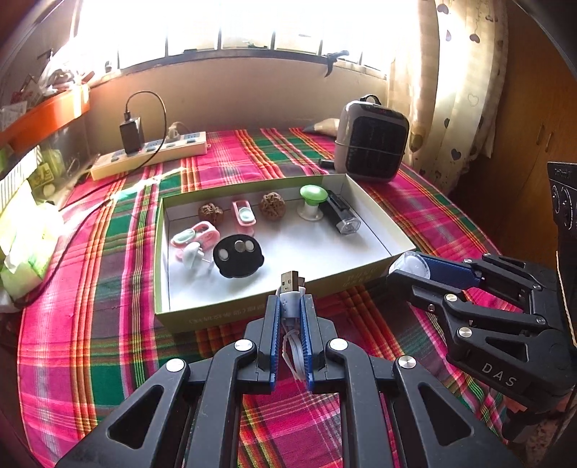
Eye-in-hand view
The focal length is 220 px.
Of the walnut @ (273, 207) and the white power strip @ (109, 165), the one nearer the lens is the walnut.
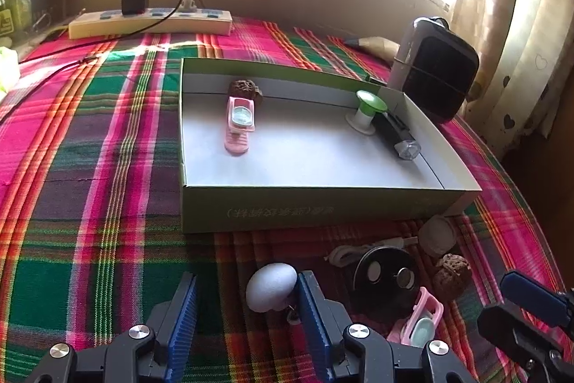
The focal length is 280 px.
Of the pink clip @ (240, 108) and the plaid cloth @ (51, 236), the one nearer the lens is the plaid cloth.
